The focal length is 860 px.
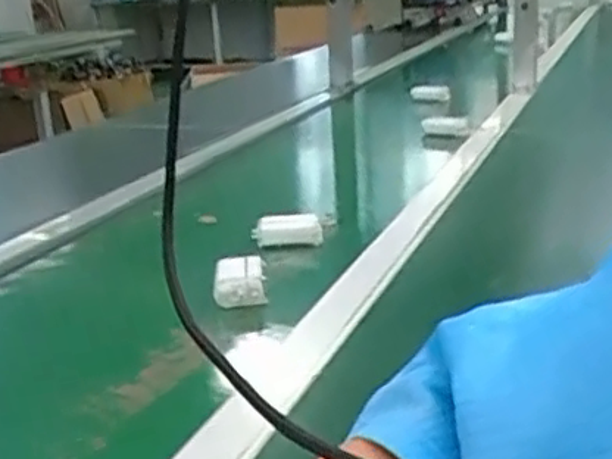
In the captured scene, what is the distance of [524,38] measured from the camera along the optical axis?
158.3 centimetres

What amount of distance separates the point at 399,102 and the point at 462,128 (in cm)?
93.6

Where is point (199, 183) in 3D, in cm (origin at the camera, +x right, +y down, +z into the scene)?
(-14.1, -6.1, 114.1)

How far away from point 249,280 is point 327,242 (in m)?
0.14

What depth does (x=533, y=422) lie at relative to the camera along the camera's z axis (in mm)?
253

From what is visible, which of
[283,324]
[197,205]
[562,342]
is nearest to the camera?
[562,342]

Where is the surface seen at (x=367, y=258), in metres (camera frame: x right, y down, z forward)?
(0.052, 0.024, 0.738)

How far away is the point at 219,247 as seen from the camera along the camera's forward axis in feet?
4.25

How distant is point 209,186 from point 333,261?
0.43m

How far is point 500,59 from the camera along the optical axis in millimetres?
2868

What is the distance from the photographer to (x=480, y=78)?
109.54 inches

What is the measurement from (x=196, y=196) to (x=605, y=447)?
960mm

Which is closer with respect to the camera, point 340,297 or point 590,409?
point 590,409

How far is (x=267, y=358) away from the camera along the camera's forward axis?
0.67m

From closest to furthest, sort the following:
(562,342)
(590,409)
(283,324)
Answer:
(590,409) < (562,342) < (283,324)

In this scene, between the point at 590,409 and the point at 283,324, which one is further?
the point at 283,324

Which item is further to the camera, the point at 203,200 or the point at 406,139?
the point at 406,139

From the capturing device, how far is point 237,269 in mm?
678

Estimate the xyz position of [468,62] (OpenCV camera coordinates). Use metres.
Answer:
(0.501, -0.515, 2.676)

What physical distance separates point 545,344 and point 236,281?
1.344ft

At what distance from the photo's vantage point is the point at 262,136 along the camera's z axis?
1311 millimetres

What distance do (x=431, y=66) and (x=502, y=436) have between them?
228.2 cm

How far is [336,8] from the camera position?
1.78 m
